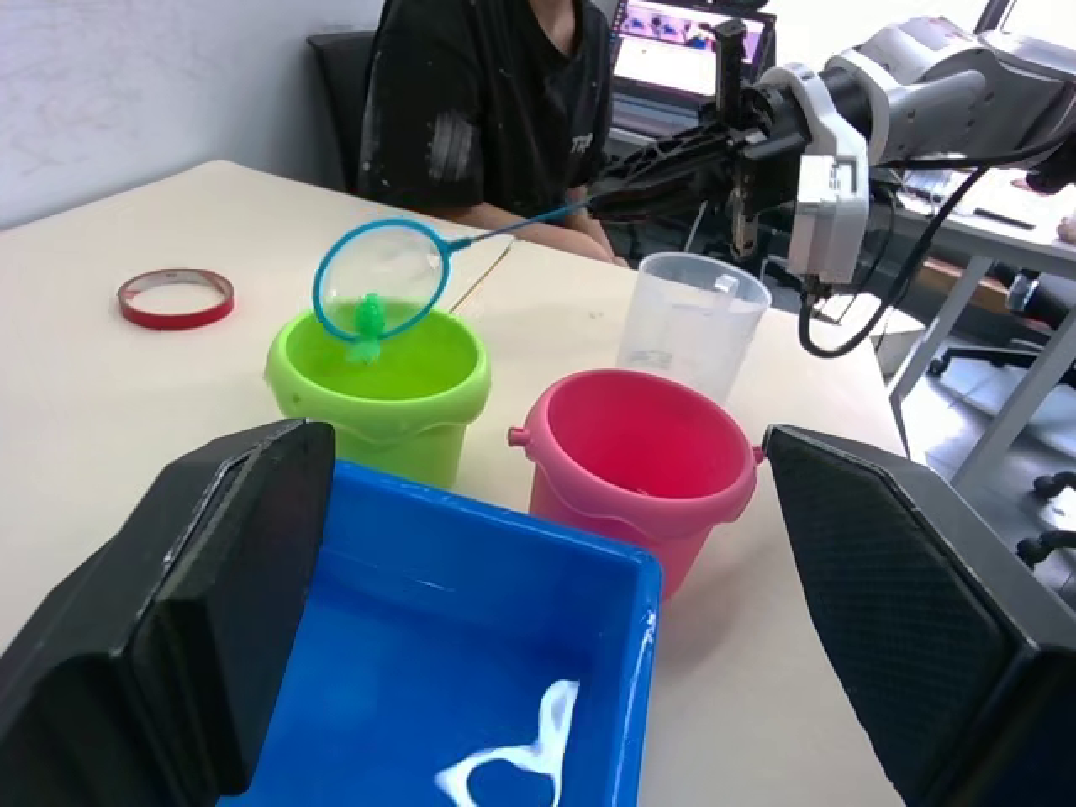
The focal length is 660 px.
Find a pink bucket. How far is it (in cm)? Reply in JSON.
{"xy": [641, 441], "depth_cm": 38.1}
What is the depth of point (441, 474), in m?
0.363
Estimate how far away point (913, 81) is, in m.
0.324
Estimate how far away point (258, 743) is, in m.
0.068
